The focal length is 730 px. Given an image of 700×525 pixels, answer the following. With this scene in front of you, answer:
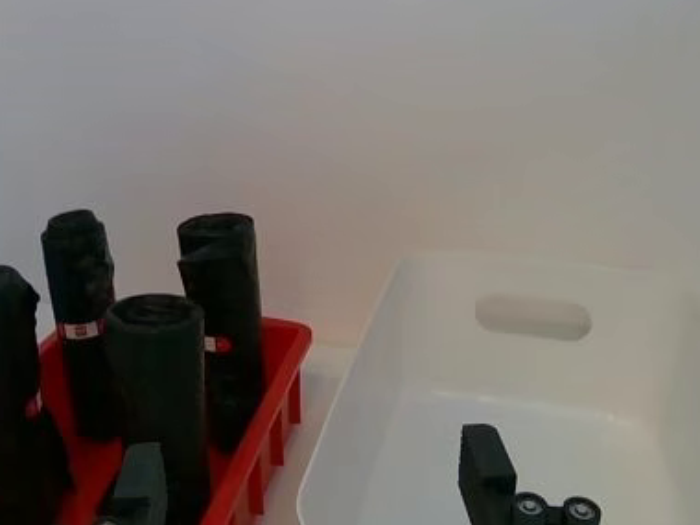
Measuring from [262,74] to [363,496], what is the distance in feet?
1.016

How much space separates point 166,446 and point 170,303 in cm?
6.9

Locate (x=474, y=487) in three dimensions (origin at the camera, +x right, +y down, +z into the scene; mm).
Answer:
(26, 47, 157)

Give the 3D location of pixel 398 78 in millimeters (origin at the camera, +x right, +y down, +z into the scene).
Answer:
(35, -133, 523)

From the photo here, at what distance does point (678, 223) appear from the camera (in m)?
0.523

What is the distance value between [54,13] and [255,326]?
1.035ft

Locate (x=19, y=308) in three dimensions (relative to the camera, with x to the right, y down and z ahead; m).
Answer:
(-0.168, 0.023, 0.357)

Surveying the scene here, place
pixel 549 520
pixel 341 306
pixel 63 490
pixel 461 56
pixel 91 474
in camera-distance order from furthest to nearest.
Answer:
pixel 341 306 > pixel 461 56 > pixel 91 474 > pixel 63 490 > pixel 549 520

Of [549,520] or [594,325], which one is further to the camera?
[594,325]

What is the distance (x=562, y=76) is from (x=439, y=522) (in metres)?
0.301

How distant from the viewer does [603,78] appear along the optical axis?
0.494m

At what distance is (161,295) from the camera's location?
0.352 meters

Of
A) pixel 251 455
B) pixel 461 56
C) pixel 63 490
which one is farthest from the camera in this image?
pixel 461 56

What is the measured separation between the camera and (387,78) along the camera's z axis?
52.5 cm

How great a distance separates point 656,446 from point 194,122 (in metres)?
0.406

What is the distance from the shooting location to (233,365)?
1.492 feet

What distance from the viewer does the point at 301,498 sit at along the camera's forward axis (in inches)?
11.64

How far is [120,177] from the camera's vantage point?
606 mm

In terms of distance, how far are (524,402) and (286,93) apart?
28.9cm

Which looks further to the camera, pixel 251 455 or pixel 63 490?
pixel 63 490

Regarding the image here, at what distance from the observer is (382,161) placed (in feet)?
1.811

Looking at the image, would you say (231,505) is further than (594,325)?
No

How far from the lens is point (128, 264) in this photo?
0.643 m
